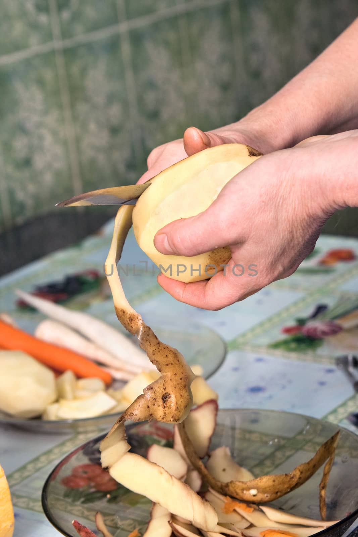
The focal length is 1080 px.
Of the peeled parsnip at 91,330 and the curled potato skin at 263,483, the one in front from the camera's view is the curled potato skin.
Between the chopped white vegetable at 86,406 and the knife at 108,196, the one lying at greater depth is the chopped white vegetable.
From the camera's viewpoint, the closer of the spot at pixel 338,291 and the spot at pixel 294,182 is the spot at pixel 294,182.
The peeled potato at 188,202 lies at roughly 768 millimeters from the camera.
